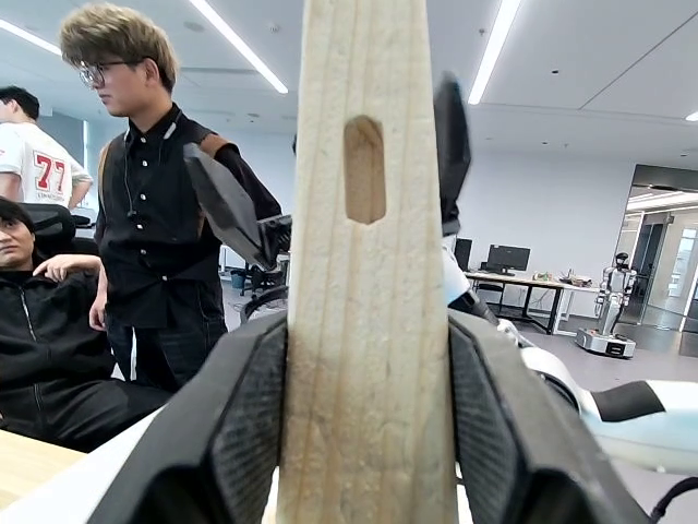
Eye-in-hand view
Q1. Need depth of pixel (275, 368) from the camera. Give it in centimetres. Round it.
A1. 7

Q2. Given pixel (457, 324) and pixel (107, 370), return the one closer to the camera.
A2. pixel (457, 324)

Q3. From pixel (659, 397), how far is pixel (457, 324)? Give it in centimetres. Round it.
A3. 33

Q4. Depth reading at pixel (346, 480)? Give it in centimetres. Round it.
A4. 7

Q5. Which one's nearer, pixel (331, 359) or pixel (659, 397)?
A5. pixel (331, 359)

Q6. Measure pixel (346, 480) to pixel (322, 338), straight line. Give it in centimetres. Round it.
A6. 3

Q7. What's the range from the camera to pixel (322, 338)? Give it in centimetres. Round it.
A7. 8

